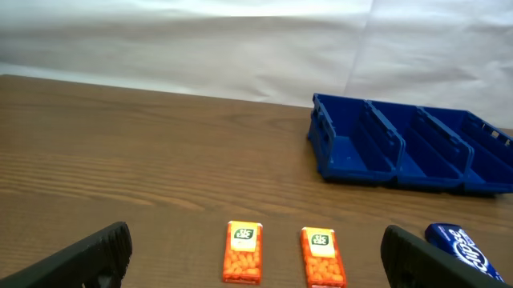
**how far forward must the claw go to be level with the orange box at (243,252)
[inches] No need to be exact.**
4

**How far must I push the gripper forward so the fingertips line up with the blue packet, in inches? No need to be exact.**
6

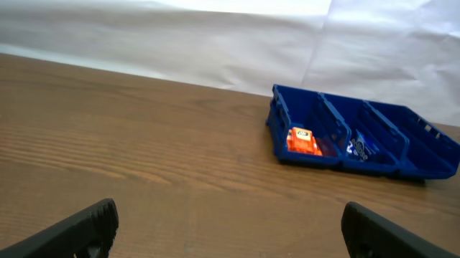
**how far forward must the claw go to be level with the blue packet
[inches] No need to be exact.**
11

